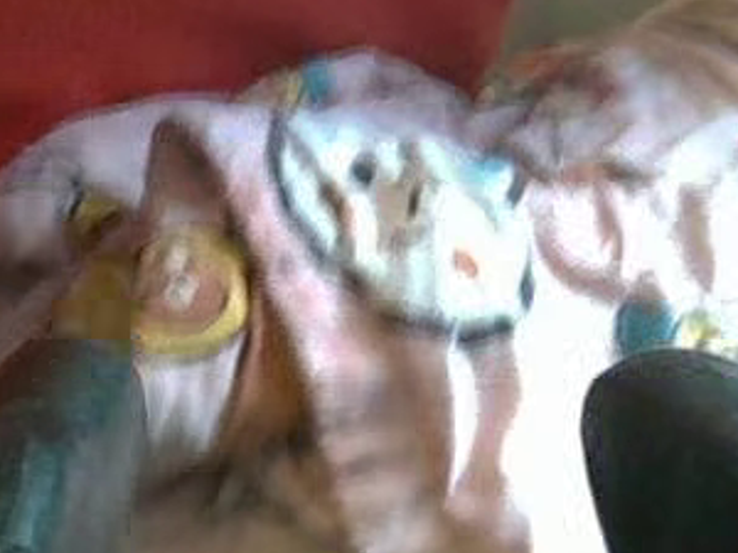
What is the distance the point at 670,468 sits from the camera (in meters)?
0.087

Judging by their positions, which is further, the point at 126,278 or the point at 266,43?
the point at 266,43

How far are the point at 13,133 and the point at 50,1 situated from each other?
0.282 ft

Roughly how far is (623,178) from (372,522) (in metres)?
0.360

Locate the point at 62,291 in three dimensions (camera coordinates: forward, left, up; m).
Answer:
(0.511, 0.161, -0.008)

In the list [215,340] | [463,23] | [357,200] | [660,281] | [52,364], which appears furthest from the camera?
[463,23]

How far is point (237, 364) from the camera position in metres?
0.452

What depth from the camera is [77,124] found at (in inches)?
23.18

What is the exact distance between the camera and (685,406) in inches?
3.47

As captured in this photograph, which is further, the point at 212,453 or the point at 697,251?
the point at 697,251

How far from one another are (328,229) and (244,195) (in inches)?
1.75

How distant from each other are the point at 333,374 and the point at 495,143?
384 millimetres

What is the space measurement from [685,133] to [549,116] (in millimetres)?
105

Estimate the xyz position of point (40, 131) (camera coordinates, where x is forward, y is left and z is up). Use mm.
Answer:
(576, 193, 85)

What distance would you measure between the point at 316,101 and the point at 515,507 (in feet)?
1.178

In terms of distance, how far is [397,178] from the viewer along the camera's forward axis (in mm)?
535

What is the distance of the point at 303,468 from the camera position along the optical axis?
1.520ft

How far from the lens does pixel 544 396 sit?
1.631 feet

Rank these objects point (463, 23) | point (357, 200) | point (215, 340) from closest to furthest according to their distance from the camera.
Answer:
point (215, 340), point (357, 200), point (463, 23)

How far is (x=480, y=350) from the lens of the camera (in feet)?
1.607

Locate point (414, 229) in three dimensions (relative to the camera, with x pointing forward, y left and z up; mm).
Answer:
(506, -22, 23)

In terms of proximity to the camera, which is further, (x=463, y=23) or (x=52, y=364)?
(x=463, y=23)

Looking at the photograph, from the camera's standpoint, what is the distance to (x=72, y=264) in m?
0.524
